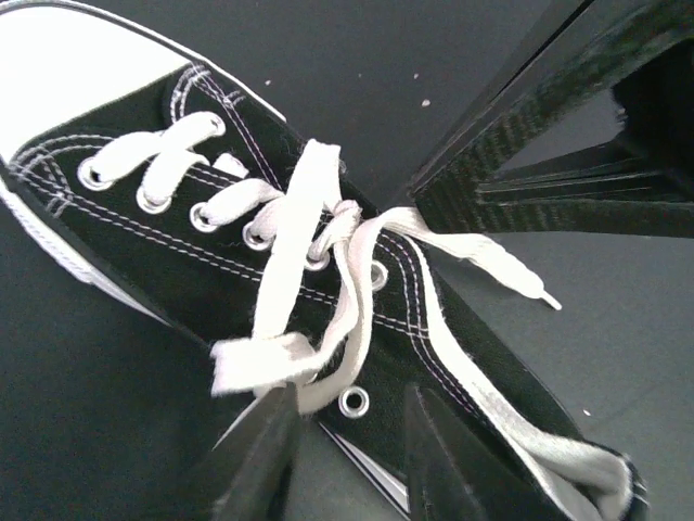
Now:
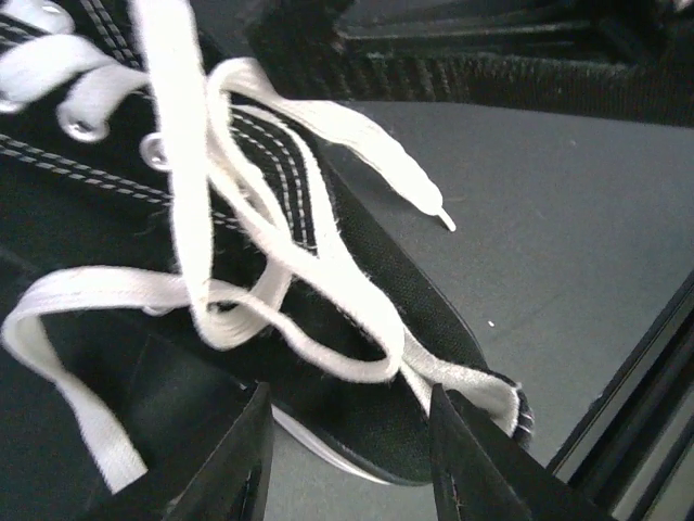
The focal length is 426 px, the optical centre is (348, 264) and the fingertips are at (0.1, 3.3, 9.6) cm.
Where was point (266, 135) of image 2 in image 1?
[390, 241]
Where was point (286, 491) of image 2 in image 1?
out of view
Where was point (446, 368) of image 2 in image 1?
[551, 440]
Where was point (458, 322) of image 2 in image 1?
[554, 403]
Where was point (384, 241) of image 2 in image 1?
[481, 328]
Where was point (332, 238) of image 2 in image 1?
[440, 323]
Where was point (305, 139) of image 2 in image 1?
[418, 244]
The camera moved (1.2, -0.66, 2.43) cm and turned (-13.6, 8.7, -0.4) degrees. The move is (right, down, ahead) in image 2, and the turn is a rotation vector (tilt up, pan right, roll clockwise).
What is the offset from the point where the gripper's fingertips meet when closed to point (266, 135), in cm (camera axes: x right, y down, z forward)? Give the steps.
In image 1: (390, 241)
Lens distortion: small
With the camera's turn undone = (390, 241) rotated by (13.6, -8.7, 0.4) degrees = (326, 136)
Disparity in x = 326 - 266 = 60 px
Pixels from centre = 326 - 348 = -22 px
Depth = (focal length * move right - pixels from centre * move ahead) / disparity = (426 * 1.2 - (-22) * 2.43) / 60 = (511.2 - (-53.46)) / 60 = 564.66 / 60 = 9.4 cm
Right of the camera = (x - centre x) * depth / focal length = (266 - 348) * 9.4 / 426 = -1.8 cm
Down from the camera = (y - centre y) * depth / focal length = (135 - 264) * 9.4 / 426 = -2.8 cm
Offset = (right, down, depth) - fingertips = (-1.8, -2.8, 9.4) - (0.1, 3.3, 9.6) = (-1.9, -6.1, -0.2) cm
If I closed now, would that point be between the fingertips? no
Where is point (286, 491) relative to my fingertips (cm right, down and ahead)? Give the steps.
In image 1: out of view, so can't triangulate
Depth: about 13.7 cm
Right of the camera = (x - centre x) * depth / focal length = (286 - 348) * 13.7 / 426 = -2.0 cm
Down from the camera = (y - centre y) * depth / focal length = (491 - 264) * 13.7 / 426 = 7.3 cm
Offset = (right, down, depth) - fingertips = (-2.0, 7.3, 13.7) - (0.1, 3.3, 9.6) = (-2.1, 4.0, 4.1) cm
If I closed now, would that point be between the fingertips? no
